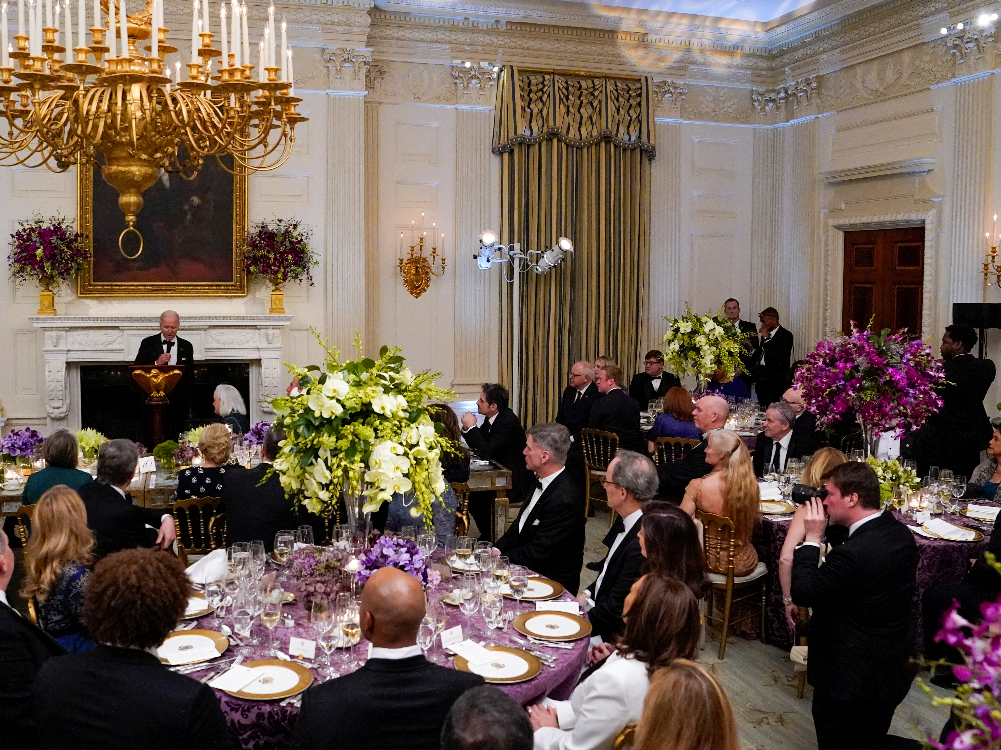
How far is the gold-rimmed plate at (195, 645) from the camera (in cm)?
304.1
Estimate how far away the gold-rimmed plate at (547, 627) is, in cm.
330.7
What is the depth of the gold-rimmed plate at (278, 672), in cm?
282.4
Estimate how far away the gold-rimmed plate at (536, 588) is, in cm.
368.2
